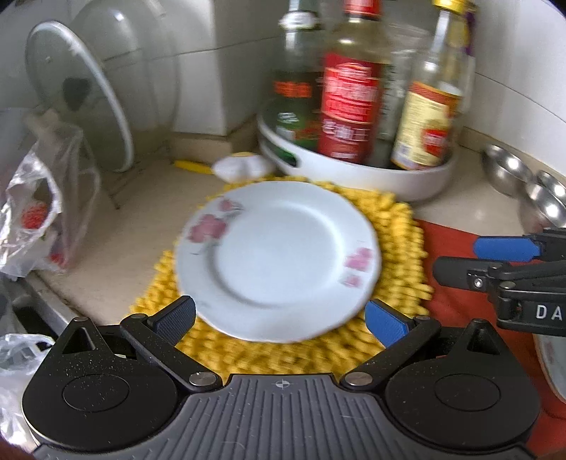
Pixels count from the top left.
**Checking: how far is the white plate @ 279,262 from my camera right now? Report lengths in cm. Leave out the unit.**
22.6

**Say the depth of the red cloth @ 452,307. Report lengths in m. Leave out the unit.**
0.201

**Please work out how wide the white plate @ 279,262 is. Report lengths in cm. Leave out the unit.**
17.3

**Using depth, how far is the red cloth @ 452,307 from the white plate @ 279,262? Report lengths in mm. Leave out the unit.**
167

